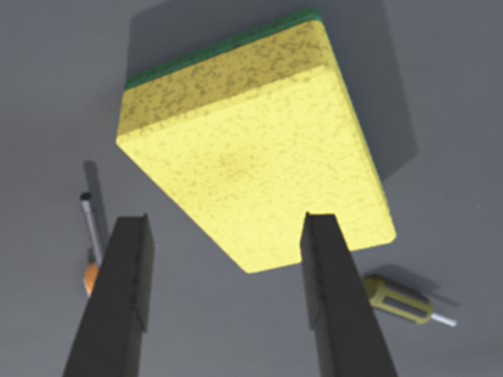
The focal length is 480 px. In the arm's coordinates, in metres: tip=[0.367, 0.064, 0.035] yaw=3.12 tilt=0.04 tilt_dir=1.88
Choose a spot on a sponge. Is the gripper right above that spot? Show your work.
Sponge: pixel (258, 141)
Where the gripper would land: (223, 140)
Error right in the image ≈ 0.012 m
Error up in the image ≈ -0.001 m
Image right, in the arm's axes = (cos(yaw), sin(yaw)) = (cos(3.12), sin(3.12)) = (-1.000, 0.022)
Image up, in the arm's axes = (-sin(yaw), cos(yaw)) = (-0.022, -1.000)
Move = error right × image right + error up × image up = 0.012 × (-1.000, 0.022) + (-0.001) × (-0.022, -1.000) = (-0.012, 0.001) m
Goal = tip + move = (0.367, 0.064) + (-0.012, 0.001) = (0.355, 0.065) m
Length of the move = √((-0.012)² + 0.001²) = 0.012 m
Lined up (within 0.02 m)? 0.012 < 0.02, so yes
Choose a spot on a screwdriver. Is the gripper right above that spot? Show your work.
Screwdriver: pixel (401, 301)
Where the gripper would land: (223, 140)
Error right in the image ≈ 0.115 m
Error up in the image ≈ -0.185 m
Image right, in the arm's axes = (cos(yaw), sin(yaw)) = (cos(3.12), sin(3.12)) = (-1.000, 0.022)
Image up, in the arm's axes = (-sin(yaw), cos(yaw)) = (-0.022, -1.000)
Move = error right × image right + error up × image up = 0.115 × (-1.000, 0.022) + (-0.185) × (-0.022, -1.000) = (-0.111, 0.188) m
Goal = tip + move = (0.367, 0.064) + (-0.111, 0.188) = (0.256, 0.252) m
Length of the move = √((-0.111)² + 0.188²) = 0.218 m
Lined up (within 0.02 m)? 0.218 ≥ 0.02, so no
